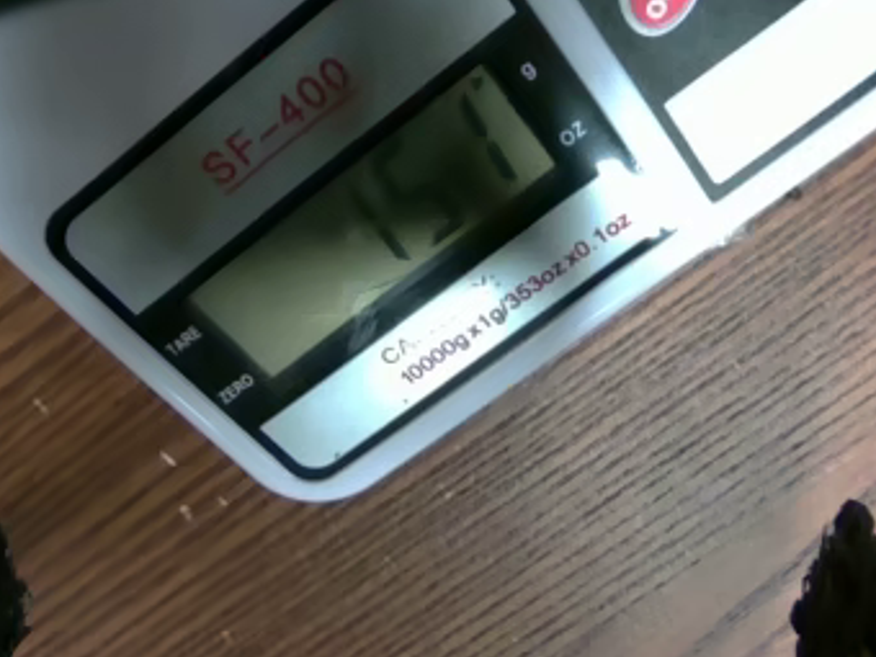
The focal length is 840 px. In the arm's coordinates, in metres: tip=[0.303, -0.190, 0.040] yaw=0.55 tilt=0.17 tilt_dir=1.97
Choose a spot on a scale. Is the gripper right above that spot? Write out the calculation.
Scale: at (349, 150)
Spot straight below the gripper: (417, 431)
Error right in the image ≈ -0.009 m
Error up in the image ≈ 0.044 m
Image right, in the arm's axes = (cos(yaw), sin(yaw)) = (cos(0.55), sin(0.55)) = (0.853, 0.523)
Image up, in the arm's axes = (-sin(yaw), cos(yaw)) = (-0.523, 0.853)
Move = error right · image right + error up · image up = -0.009 · (0.853, 0.523) + 0.044 · (-0.523, 0.853) = (-0.031, 0.033) m
Target = tip + move = (0.303, -0.190) + (-0.031, 0.033) = (0.272, -0.157) m
Length of the move = √((-0.031)² + 0.033²) = 0.045 m
Lined up (within 0.02 m)? 0.045 ≥ 0.02, so no
